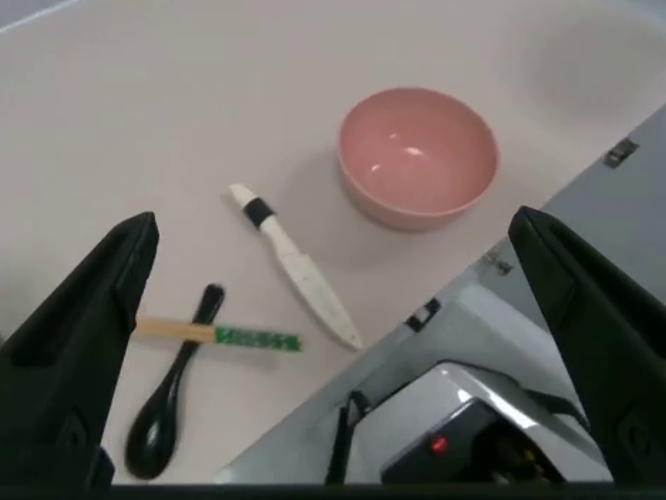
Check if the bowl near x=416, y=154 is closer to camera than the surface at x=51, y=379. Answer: No.
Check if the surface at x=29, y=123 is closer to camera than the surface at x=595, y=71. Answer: Yes.
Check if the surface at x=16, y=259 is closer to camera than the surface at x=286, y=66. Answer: Yes.
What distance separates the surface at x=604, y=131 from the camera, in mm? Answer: Roughly 557 millimeters.
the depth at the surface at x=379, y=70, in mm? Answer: Roughly 583 millimeters.
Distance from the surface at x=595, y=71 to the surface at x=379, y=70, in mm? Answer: Roughly 271 millimeters.
